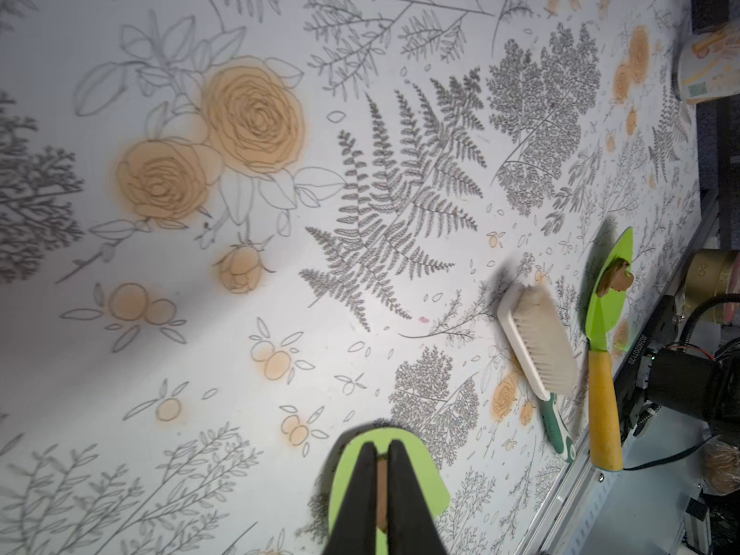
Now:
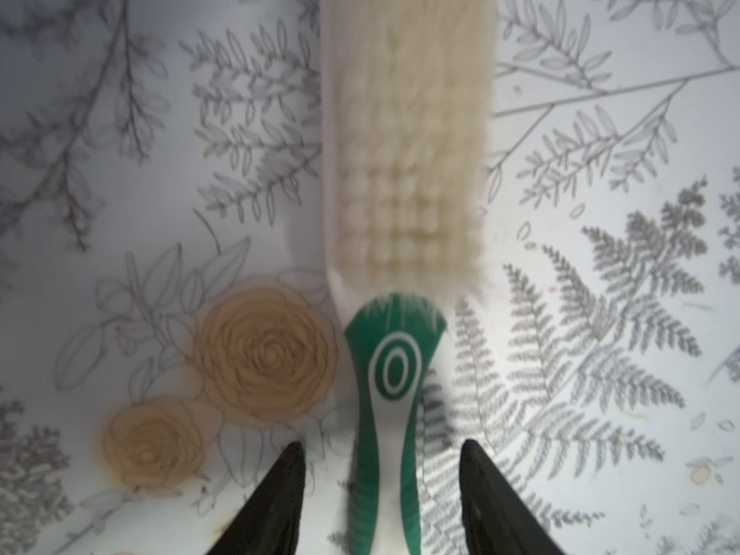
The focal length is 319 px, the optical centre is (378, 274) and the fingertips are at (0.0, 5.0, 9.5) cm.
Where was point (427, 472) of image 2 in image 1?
[361, 225]
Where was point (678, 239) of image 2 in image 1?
[471, 97]
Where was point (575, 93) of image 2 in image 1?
out of view
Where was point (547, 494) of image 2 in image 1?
[426, 248]
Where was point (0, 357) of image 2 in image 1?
[16, 72]
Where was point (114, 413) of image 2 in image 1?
[130, 145]
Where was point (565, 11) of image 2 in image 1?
out of view
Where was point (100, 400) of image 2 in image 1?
[117, 132]
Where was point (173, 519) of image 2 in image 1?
[179, 250]
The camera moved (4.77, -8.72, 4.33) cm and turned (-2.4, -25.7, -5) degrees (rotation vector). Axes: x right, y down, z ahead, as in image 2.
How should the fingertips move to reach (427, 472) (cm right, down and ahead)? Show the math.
Same point in image 1: (361, 225)
Lens distortion: small
Corrected for the turn = (361, 225) rotated by (2.4, 25.7, 5) degrees = (517, 212)
Shift in y = 212 - 472 = -260 px
Pixels from centre = 212 - 274 = -62 px
Depth = (focal length * move down - pixels from centre * move ahead) / shift = (319 * (-8.72) - (-62) * 4.33) / (-260) = (-2781.68 - (-268.46)) / (-260) = -2513.22 / (-260) = 9.7 cm
Right of the camera ~ 1.5 cm
Down from the camera ~ 5.6 cm
From the fingertips = (right, down, depth) - fingertips = (1.5, 5.6, 9.7) - (0.0, 5.0, 9.5) = (1.5, 0.6, 0.2) cm
If I closed now, would that point be between the fingertips? yes
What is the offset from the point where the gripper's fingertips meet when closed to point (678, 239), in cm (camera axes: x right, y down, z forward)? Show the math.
Same point in image 1: (471, 97)
Lens distortion: small, but non-square pixels can throw off triangulation
Depth by eye ~ 9.8 cm
Right of the camera = (x - centre x) * depth / focal length = (678 - 378) * 9.8 / 319 = 9.2 cm
Down from the camera = (y - centre y) * depth / focal length = (239 - 274) * 9.8 / 319 = -1.1 cm
From the fingertips = (right, down, depth) - fingertips = (9.2, -1.1, 9.8) - (0.0, 5.0, 9.5) = (9.2, -6.1, 0.3) cm
If I closed now, would that point be between the fingertips? no
